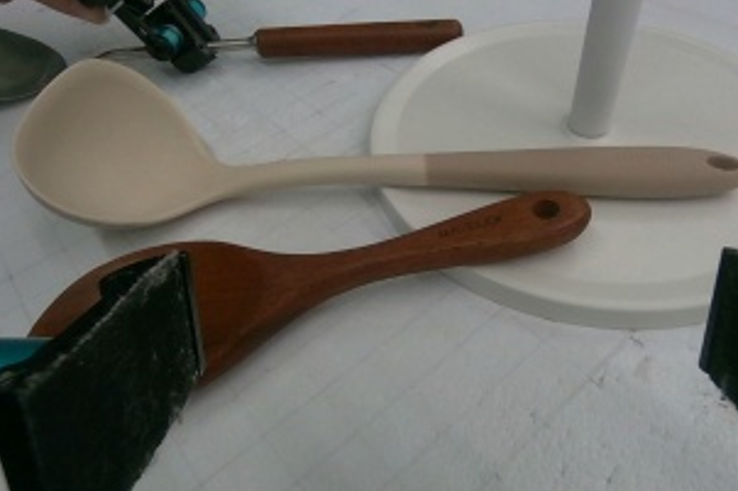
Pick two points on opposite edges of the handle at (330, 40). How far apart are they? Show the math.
True size ≈ 12.2 cm
Opposite edges: (257, 44), (460, 35)
Size in pixels = √((460 − 257)² + (44 − 35)²) = 203 px
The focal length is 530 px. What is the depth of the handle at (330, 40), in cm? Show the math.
Distance = focal length × true size / size in pixels = 530 × 12.2 / 203 = 31.9 cm
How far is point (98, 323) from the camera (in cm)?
6.5
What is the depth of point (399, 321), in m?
0.202
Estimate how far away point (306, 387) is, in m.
0.188
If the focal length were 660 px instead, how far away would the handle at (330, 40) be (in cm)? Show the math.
Distance = focal length × true size / size in pixels = 660 × 12.2 / 203 = 39.7 cm
